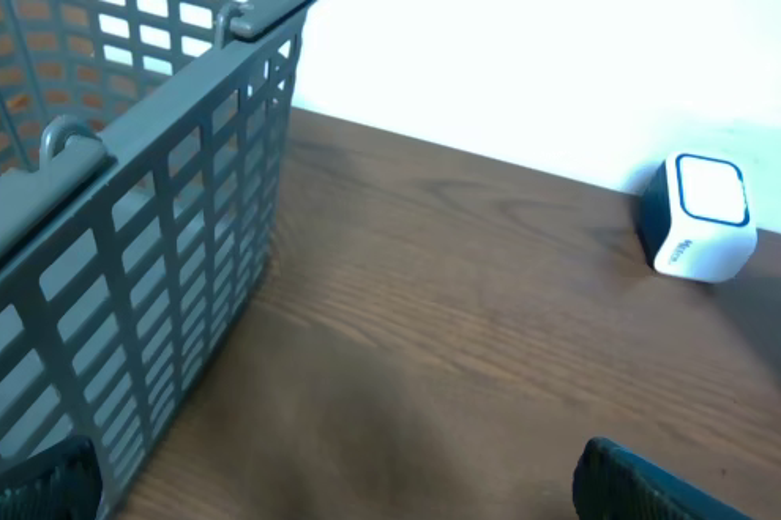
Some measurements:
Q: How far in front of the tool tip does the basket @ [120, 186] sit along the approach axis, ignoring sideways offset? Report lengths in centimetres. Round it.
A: 8 centimetres
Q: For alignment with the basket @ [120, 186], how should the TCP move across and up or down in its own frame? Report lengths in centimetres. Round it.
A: left 6 centimetres, up 3 centimetres
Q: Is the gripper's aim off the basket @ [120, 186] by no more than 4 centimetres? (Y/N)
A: N
